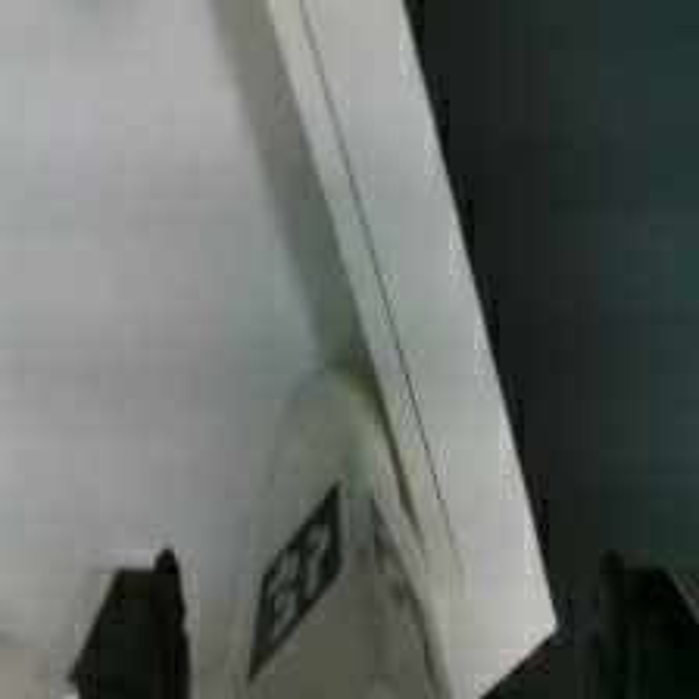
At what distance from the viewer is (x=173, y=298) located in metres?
0.144

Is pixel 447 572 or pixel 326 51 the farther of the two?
pixel 447 572

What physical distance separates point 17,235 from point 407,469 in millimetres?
115

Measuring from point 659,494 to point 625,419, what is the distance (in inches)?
0.81

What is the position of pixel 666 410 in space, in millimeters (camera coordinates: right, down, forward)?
(101, 12, 161)

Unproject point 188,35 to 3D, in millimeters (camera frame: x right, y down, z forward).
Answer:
(-45, -47, 134)

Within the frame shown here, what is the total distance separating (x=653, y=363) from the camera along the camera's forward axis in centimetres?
15.8

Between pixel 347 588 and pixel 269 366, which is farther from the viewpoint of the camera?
pixel 269 366

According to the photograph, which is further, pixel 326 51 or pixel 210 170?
pixel 210 170

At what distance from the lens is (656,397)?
16.0cm

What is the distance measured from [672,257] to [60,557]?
19.7 centimetres

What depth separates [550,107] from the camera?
0.476ft

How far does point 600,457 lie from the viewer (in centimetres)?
16.1

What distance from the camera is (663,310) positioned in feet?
0.511

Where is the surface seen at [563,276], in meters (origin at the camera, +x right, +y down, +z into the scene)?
(0.064, -0.012, 0.152)

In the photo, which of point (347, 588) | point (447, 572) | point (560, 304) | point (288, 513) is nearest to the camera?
point (347, 588)

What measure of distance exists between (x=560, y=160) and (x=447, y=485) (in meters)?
0.066

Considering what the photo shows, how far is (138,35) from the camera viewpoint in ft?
0.438

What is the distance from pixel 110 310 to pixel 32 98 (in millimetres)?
38

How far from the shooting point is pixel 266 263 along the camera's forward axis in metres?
0.144

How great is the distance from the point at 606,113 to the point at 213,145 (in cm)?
11.5

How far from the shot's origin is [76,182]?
138 millimetres

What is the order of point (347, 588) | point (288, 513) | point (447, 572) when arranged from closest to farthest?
point (347, 588) < point (288, 513) < point (447, 572)
